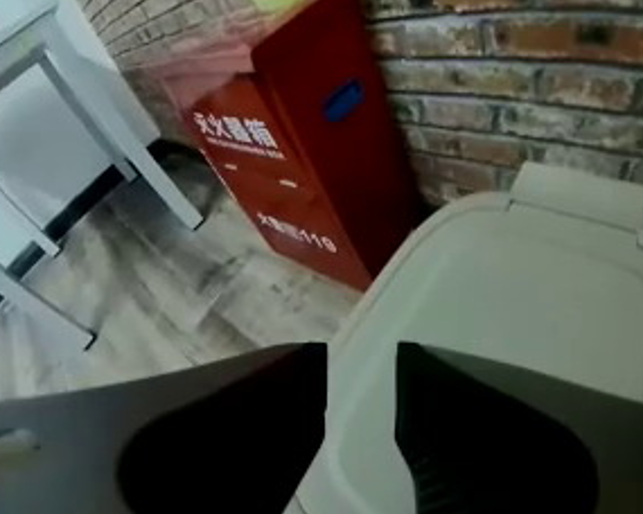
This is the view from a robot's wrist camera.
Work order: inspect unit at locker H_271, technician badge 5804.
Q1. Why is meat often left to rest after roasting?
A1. Resting lets the juices settle back into the meat, so less is lost when it is carved.

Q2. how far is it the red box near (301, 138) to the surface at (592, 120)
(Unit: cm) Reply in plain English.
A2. Best guess: 35.5 centimeters.

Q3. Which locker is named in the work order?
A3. The work order names locker H_271.

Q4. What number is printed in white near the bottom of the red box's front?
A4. The number 119 is printed there.

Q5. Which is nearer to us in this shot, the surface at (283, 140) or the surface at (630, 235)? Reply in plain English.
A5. It looks like the surface at (630, 235) is nearer.

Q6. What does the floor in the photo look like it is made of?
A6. Greyish wood-look planks

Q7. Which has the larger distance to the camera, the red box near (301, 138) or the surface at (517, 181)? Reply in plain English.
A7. The red box near (301, 138).

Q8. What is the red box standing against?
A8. A brick wall

